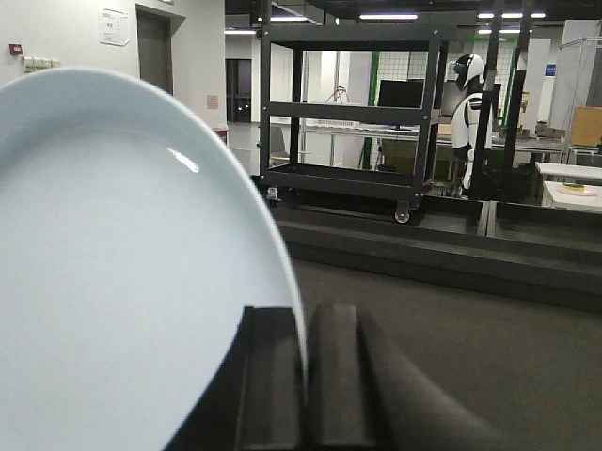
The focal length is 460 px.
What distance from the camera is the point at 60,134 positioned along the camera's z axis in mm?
170

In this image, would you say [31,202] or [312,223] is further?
[312,223]

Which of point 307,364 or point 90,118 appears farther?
point 90,118

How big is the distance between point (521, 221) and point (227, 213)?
169.0 centimetres

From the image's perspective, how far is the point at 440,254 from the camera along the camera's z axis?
3.200 ft

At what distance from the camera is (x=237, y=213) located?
147 millimetres

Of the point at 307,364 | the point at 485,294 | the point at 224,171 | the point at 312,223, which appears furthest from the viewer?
the point at 312,223

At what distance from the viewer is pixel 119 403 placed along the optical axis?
153mm

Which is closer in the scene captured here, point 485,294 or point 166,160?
point 166,160

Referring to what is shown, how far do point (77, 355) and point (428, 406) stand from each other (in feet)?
0.426

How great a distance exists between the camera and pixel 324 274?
1.030 meters

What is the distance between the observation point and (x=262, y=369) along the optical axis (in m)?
0.085

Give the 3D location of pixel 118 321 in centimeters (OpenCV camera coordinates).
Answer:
(-6.2, 3.8, 15.7)

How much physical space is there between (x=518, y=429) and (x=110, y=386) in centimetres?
59.3

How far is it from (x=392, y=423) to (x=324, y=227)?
1.268 metres

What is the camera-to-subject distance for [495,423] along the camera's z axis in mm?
624

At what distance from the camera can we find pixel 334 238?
106.4 centimetres

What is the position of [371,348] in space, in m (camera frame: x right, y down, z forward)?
(0.013, 0.027, 0.091)

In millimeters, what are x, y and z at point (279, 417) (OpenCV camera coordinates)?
(-4, 33, 74)

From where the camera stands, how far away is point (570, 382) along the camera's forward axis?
68.5 cm

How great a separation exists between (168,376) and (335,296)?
0.799m

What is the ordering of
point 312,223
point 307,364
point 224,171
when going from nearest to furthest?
point 307,364, point 224,171, point 312,223

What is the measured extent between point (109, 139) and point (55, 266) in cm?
4.9
